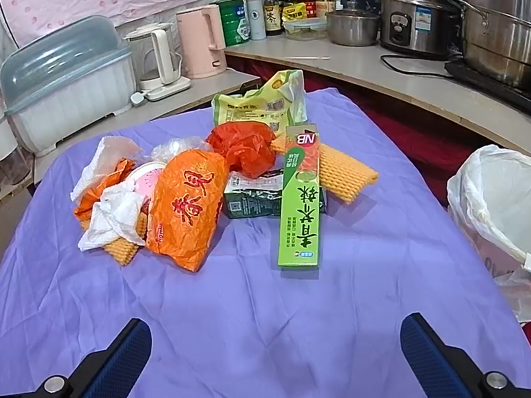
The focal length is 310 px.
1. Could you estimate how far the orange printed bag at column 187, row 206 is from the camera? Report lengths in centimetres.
32.0
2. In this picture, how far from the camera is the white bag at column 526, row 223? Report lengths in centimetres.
42.2
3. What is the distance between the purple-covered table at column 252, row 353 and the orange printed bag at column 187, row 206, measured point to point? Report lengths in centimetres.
16.6
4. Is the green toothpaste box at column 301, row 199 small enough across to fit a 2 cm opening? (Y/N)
N.
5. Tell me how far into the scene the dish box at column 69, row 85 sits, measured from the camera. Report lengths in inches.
23.4
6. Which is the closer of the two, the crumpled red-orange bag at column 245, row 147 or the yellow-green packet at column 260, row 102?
crumpled red-orange bag
